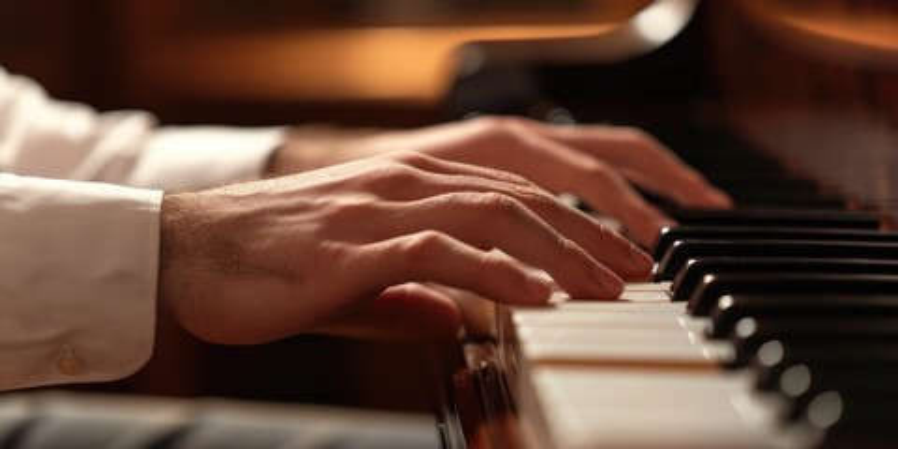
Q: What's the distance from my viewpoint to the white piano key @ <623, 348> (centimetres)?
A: Somewhere near 67.3 centimeters.
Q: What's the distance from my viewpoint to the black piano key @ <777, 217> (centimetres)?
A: Somewhere near 86.0 centimeters.
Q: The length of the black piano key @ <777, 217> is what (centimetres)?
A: I'd guess 8.3 centimeters.
